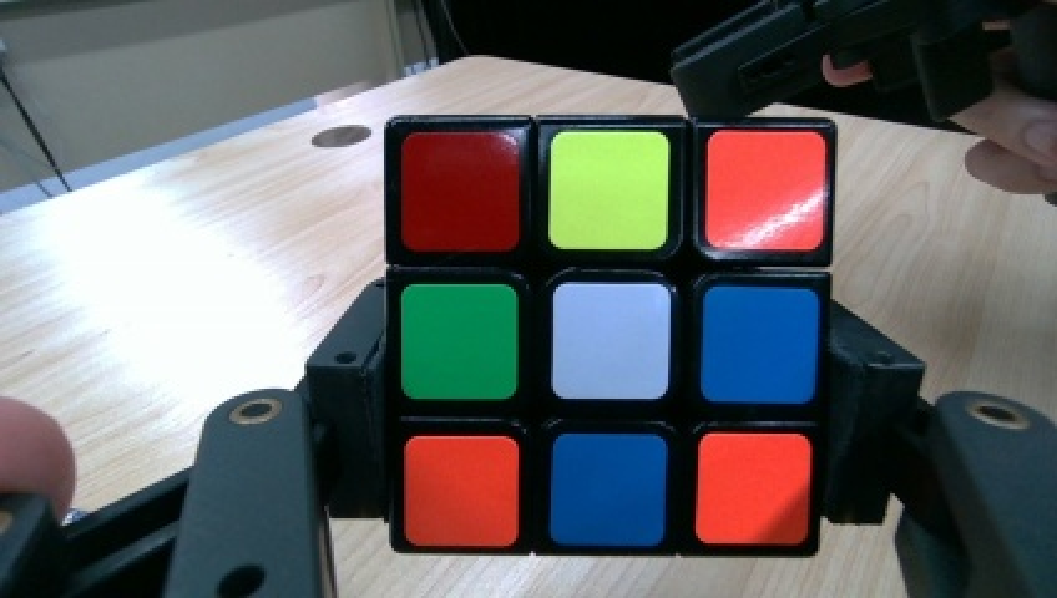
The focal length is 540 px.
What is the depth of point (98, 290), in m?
0.28
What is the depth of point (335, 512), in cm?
7.6
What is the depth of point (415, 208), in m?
0.07
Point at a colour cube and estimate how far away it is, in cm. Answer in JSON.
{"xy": [612, 242], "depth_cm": 7.3}
